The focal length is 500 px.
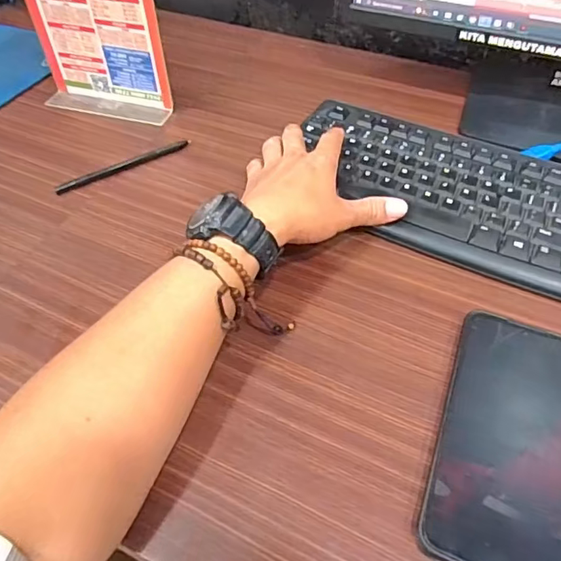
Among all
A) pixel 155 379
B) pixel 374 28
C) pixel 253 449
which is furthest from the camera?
pixel 374 28

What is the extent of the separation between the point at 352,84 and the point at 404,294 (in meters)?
0.352

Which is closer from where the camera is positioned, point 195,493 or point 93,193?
point 195,493

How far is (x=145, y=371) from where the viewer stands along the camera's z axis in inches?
11.13

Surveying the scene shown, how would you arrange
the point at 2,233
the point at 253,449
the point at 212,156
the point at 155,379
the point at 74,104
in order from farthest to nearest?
the point at 74,104 > the point at 212,156 > the point at 2,233 > the point at 253,449 > the point at 155,379

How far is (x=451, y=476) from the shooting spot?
0.983 feet

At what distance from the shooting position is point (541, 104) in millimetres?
521

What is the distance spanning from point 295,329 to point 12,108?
17.82 inches

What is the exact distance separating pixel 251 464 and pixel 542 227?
0.292m

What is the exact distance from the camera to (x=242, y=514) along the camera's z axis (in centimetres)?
30.2

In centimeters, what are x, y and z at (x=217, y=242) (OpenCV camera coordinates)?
(-4.1, -2.6, 32.4)

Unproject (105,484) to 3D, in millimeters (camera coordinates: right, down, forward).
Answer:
(-88, 100, 265)

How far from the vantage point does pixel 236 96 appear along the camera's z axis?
59.5 cm

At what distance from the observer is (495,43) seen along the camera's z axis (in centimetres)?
48.6

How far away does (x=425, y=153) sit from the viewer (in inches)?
18.41

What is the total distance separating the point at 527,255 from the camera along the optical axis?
391mm

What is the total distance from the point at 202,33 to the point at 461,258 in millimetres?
471

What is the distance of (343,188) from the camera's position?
444 mm

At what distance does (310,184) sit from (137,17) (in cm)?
27.3

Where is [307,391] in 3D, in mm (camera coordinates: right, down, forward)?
(18, 72, 344)

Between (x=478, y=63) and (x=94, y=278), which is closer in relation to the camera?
(x=94, y=278)

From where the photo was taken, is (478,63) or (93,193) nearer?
(93,193)

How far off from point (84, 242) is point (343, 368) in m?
0.244
